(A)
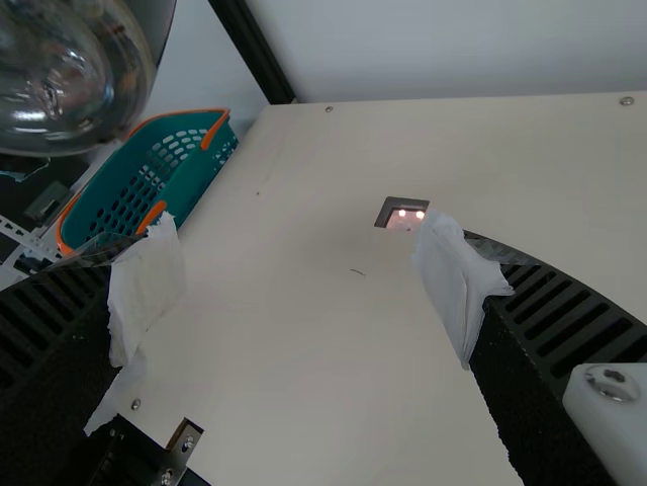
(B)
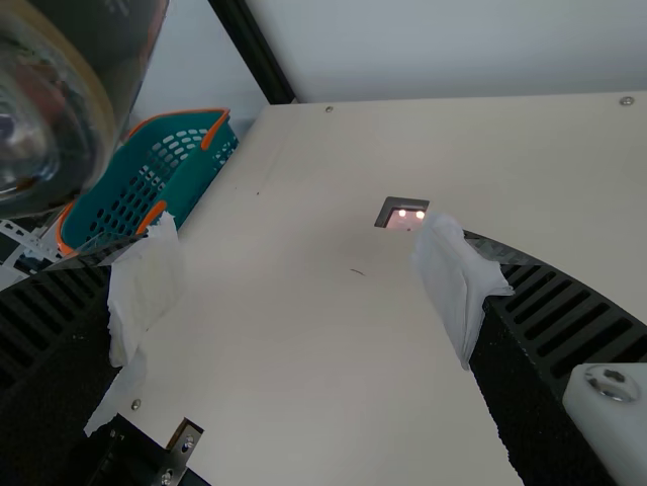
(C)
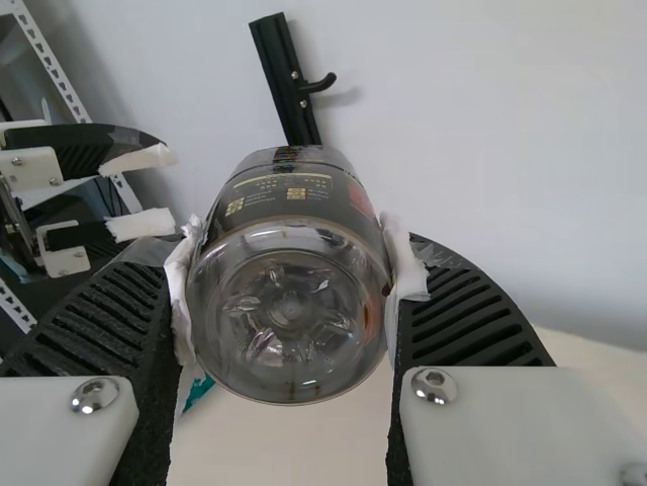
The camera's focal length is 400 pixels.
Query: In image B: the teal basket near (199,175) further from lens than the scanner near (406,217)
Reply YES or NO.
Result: YES
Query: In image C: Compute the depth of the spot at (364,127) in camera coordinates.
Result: 60.1 centimetres
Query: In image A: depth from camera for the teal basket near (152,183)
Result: 90.9 centimetres
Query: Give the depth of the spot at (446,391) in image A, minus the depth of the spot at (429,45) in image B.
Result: -21.0 centimetres
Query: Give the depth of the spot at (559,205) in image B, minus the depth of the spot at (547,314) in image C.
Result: -12.2 centimetres
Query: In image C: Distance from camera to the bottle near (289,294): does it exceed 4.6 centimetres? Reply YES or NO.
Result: YES
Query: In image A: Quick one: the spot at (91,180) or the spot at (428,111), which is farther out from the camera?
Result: the spot at (91,180)
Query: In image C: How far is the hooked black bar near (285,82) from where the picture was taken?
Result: 59.7 centimetres
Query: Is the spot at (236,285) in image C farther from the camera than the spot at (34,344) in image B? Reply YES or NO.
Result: YES
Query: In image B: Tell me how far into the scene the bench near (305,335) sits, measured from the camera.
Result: 48.0 centimetres
